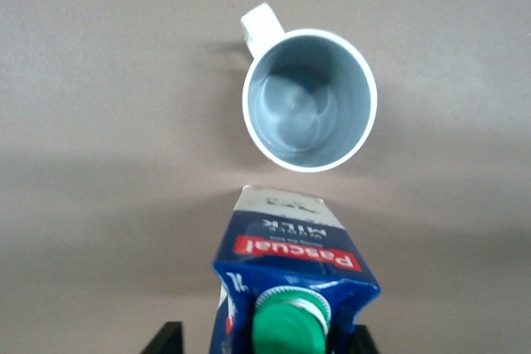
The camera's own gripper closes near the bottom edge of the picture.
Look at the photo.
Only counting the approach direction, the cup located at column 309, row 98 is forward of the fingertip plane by 14.5cm.
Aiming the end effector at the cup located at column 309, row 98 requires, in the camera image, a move up.
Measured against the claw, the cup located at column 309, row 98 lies right.
